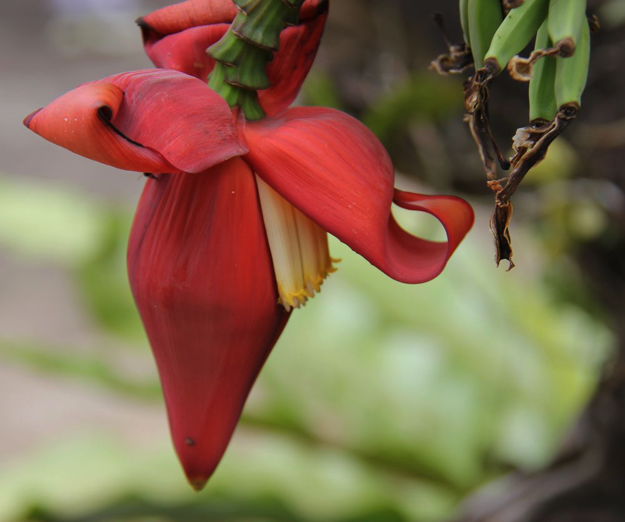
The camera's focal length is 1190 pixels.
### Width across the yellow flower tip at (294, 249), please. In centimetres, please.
~3.2 centimetres.

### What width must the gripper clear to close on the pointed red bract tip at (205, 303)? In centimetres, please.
~7.5 centimetres.

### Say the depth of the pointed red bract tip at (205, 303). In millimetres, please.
~634 millimetres.

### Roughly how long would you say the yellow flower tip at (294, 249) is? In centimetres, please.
~7.2 centimetres.

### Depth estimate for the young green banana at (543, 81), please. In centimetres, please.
~60.2 centimetres.

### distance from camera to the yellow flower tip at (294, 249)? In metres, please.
~0.653 metres.

